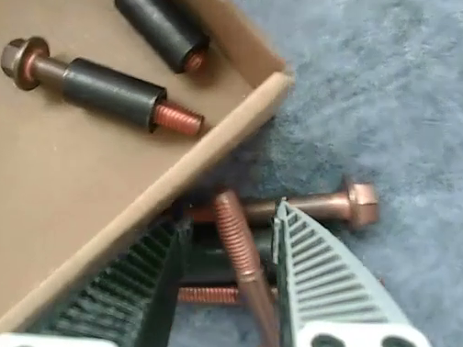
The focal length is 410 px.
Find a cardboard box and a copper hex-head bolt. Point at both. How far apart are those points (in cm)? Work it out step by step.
Cardboard box: at (39, 185), depth: about 16.4 cm
Copper hex-head bolt: at (88, 83), depth: about 14.7 cm
Difference across the image: about 4.5 cm
Depth difference = 16.4 - 14.7 = 1.7 cm
Straight-line distance = sqrt(difference across the image^2 + depth difference^2) = sqrt(4.5^2 + 1.7^2) = 4.8 cm
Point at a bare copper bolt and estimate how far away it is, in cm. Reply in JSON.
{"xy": [235, 234], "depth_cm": 12.9}
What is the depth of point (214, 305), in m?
0.16
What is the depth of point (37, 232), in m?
0.16
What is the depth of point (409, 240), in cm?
15.0
